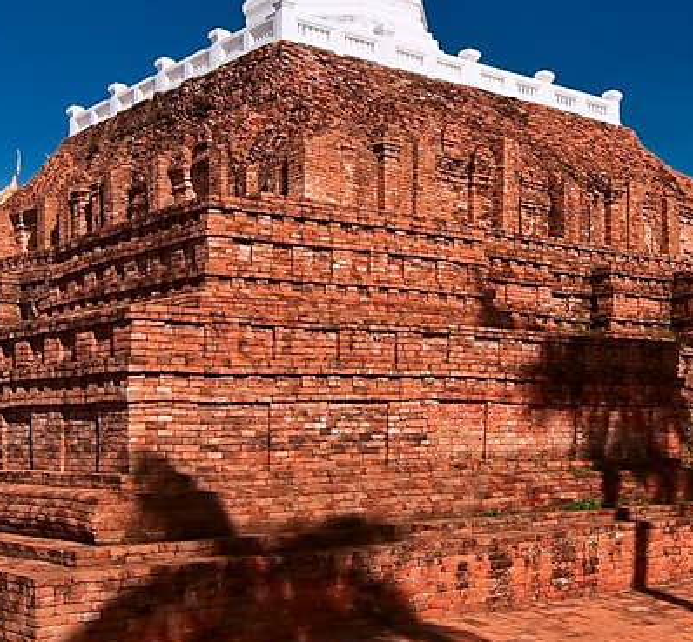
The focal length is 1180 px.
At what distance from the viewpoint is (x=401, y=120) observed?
25.4 m

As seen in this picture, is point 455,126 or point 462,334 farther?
point 455,126

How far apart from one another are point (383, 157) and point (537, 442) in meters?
6.65

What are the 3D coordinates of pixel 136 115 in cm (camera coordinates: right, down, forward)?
(-515, -508, 2928)

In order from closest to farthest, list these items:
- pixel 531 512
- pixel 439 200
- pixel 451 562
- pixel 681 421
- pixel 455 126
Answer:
pixel 451 562 < pixel 531 512 < pixel 681 421 < pixel 439 200 < pixel 455 126

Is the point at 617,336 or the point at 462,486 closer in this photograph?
the point at 462,486

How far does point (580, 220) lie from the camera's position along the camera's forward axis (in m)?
23.2

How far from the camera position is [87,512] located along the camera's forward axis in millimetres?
11096

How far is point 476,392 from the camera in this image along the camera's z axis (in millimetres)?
14572

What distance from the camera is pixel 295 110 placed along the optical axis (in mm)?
24547

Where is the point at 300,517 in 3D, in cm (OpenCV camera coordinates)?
(-45, 197, 1224)

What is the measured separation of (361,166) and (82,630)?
11.7 m

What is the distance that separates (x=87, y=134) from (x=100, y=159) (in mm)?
2889

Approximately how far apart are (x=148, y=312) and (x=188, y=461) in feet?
5.18

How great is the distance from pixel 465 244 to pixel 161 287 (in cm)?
461

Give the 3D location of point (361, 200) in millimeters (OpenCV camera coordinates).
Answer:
(246, -1993, 19457)

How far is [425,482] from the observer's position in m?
13.5

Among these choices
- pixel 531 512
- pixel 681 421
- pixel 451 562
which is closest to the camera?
pixel 451 562

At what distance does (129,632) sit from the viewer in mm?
9911

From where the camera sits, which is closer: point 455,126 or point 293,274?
point 293,274

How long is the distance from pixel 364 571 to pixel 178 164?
1249 cm

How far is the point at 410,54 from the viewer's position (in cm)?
2799

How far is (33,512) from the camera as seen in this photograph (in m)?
12.0
